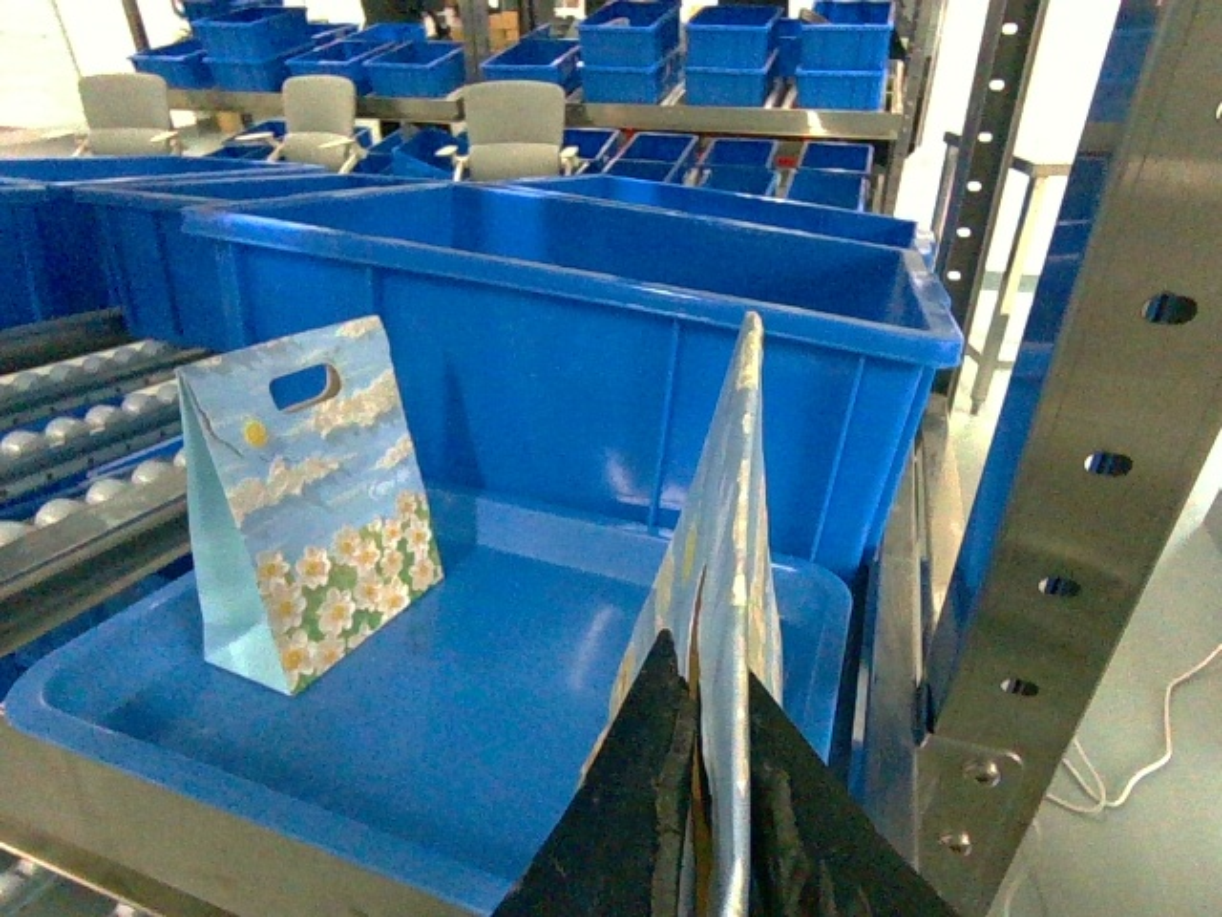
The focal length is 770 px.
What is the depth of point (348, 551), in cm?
37.9
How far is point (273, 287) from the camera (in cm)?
48.9
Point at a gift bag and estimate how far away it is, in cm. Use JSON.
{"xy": [308, 507], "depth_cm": 35.5}
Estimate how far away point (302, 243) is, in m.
0.457
